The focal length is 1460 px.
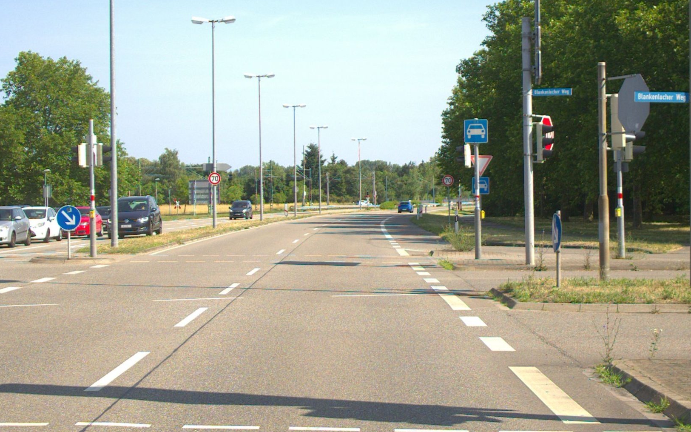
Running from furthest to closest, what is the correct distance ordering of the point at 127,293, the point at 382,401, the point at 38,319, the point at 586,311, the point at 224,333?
the point at 127,293 > the point at 586,311 > the point at 38,319 > the point at 224,333 > the point at 382,401

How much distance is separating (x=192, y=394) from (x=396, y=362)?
282 cm

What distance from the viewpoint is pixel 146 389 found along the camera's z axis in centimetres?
1147

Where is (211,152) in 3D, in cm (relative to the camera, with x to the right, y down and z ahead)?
(-663, -312, 7172)

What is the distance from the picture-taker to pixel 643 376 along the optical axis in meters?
12.3

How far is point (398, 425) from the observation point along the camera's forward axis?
10058 millimetres

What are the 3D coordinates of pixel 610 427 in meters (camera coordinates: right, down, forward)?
(1.84, 1.45, 10.11)

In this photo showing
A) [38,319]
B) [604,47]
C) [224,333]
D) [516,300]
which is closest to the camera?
[224,333]

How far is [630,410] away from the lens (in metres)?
10.9

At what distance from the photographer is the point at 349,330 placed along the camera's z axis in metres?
17.3

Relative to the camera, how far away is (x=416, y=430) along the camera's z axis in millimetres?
9742

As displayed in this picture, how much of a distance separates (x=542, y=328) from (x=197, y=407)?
7.82 meters

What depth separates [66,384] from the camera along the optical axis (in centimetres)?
1188

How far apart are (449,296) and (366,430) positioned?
13.4m

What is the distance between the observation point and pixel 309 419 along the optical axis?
1021 cm

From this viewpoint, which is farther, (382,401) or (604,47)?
(604,47)

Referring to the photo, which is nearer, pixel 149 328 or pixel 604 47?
pixel 149 328

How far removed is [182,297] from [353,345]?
748cm

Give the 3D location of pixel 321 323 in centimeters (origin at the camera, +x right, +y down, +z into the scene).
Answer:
(-30, 133, 1817)

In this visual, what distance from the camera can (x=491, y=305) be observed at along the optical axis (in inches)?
835

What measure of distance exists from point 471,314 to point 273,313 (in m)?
2.66

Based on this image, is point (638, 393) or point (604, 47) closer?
point (638, 393)

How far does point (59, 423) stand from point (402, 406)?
259 centimetres
